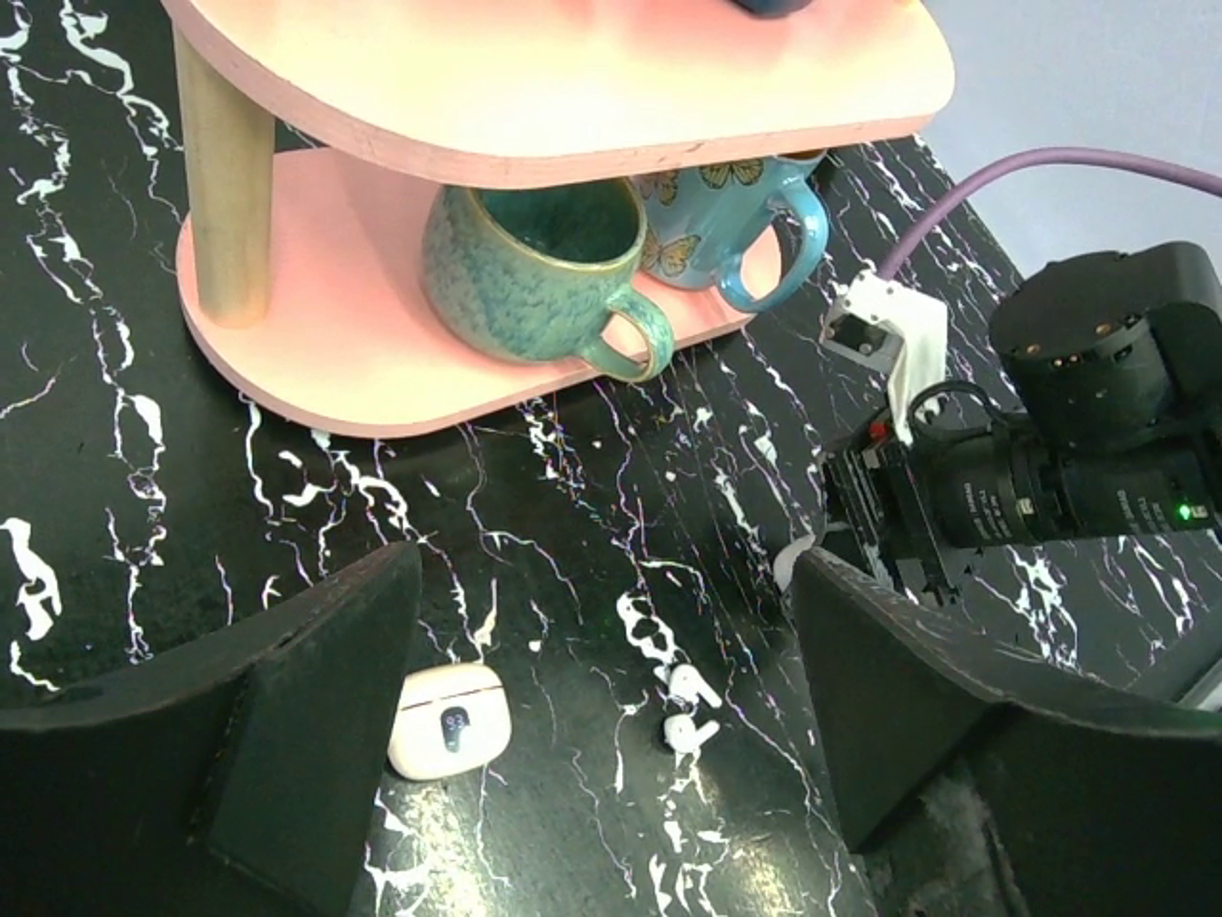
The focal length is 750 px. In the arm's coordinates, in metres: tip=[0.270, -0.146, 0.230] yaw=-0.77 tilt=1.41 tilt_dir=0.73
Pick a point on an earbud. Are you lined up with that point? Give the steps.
Earbud: at (684, 736)
Where the gripper would land, going straight down: (421, 735)
Offset right in the picture ~ 0.132 m
Offset up in the picture ~ 0.014 m
Picture right, in the arm's axes = (cos(yaw), sin(yaw)) = (cos(-0.77), sin(-0.77)) = (0.718, -0.696)
Picture up, in the arm's axes = (-sin(yaw), cos(yaw)) = (0.696, 0.718)
Move = offset right * picture right + offset up * picture up = 0.132 * (0.718, -0.696) + 0.014 * (0.696, 0.718) = (0.105, -0.082) m
Target = tip + move = (0.270, -0.146) + (0.105, -0.082) = (0.375, -0.228) m
Length of the move = sqrt(0.105**2 + (-0.082)**2) = 0.133 m
Lined up (within 0.02 m)? 0.133 >= 0.02, so no
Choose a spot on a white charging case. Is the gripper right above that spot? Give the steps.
White charging case: at (451, 721)
Where the gripper would land, going straight down: (421, 735)
Offset right in the picture ~ 0.011 m
Offset up in the picture ~ 0.007 m
Picture right, in the arm's axes = (cos(yaw), sin(yaw)) = (cos(-0.77), sin(-0.77)) = (0.718, -0.696)
Picture up, in the arm's axes = (-sin(yaw), cos(yaw)) = (0.696, 0.718)
Move = offset right * picture right + offset up * picture up = 0.011 * (0.718, -0.696) + 0.007 * (0.696, 0.718) = (0.013, -0.003) m
Target = tip + move = (0.270, -0.146) + (0.013, -0.003) = (0.283, -0.149) m
Length of the move = sqrt(0.013**2 + (-0.003)**2) = 0.013 m
Lined up (within 0.02 m)? 0.013 < 0.02, so yes
